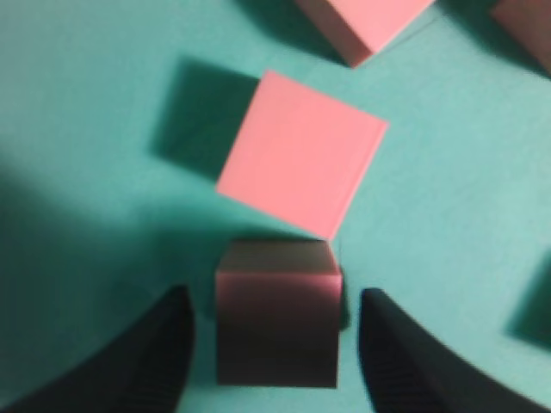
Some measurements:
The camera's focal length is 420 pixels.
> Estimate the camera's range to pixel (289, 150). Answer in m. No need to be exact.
About 0.09 m.
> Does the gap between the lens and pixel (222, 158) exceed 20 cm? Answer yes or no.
No.
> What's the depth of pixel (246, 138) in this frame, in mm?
About 94 mm.
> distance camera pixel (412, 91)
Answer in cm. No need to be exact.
About 12 cm.
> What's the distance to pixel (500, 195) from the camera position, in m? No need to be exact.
About 0.13 m.
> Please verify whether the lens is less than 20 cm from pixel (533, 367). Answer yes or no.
Yes.
